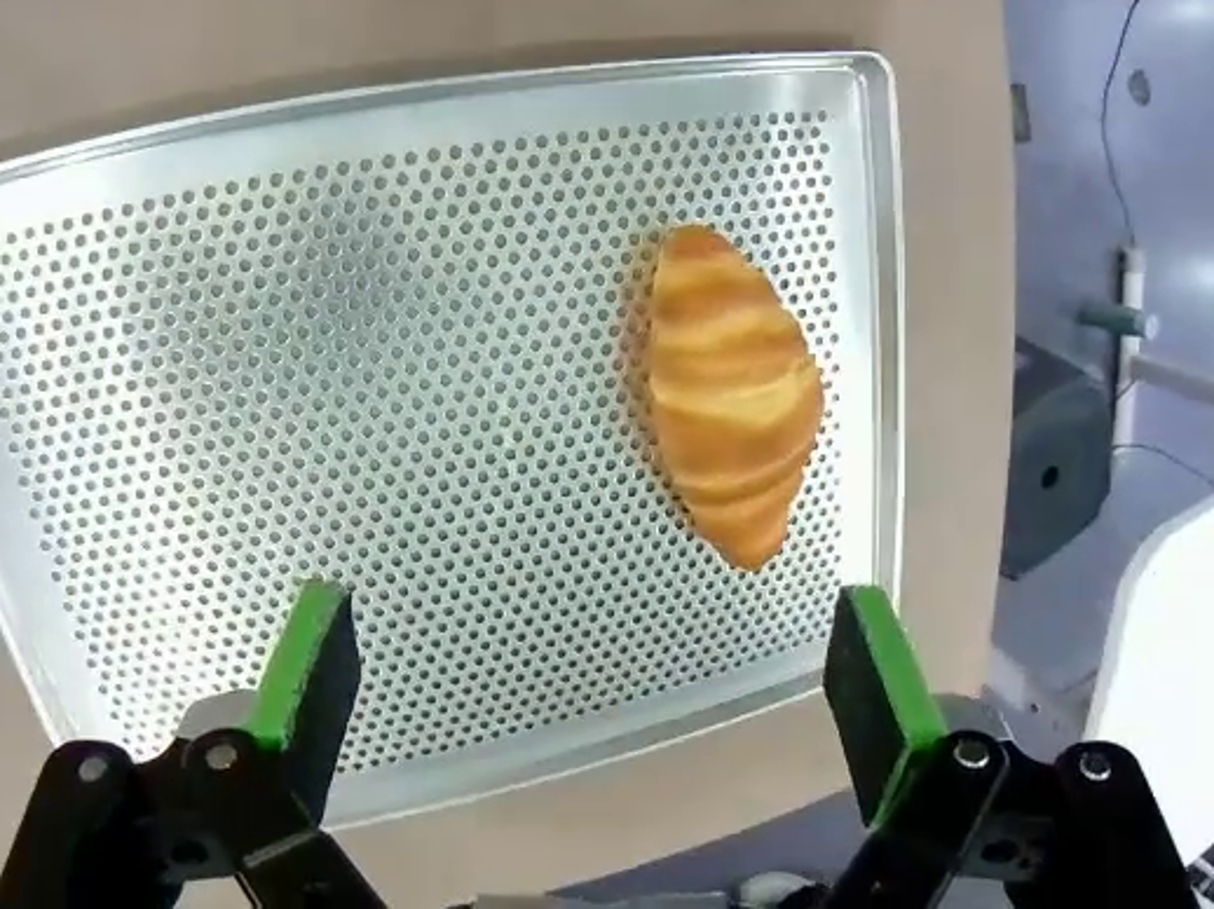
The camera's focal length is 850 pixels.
How much is the width of the golden ridged croissant? (in centimetres)
roughly 6.6 cm
How far back from the lens is the golden ridged croissant? (in centimetres)
I'd say 30.4 cm.
Camera-to-perforated metal tray range? (in centimetres)
I'd estimate 29.2 cm.
